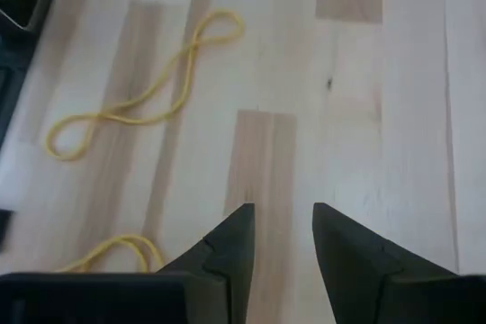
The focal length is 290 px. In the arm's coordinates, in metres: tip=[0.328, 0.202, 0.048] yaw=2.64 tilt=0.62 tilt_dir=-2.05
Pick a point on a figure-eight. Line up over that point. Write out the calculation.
Figure-eight: pixel (177, 107)
Going straight down, the gripper lands at: (277, 224)
Gap right in the image ≈ -0.062 m
Gap up in the image ≈ 0.074 m
Image right, in the arm's axes = (cos(yaw), sin(yaw)) = (cos(2.64), sin(2.64)) = (-0.877, 0.481)
Image up, in the arm's axes = (-sin(yaw), cos(yaw)) = (-0.481, -0.877)
Move = gap right * image right + gap up * image up = -0.062 * (-0.877, 0.481) + 0.074 * (-0.481, -0.877) = (0.019, -0.095) m
New position = tip + move = (0.328, 0.202) + (0.019, -0.095) = (0.347, 0.107) m
Length of the move = sqrt(0.019^2 + (-0.095)^2) = 0.097 m
Lined up already (within 0.02 m)? 0.097 >= 0.02, so no
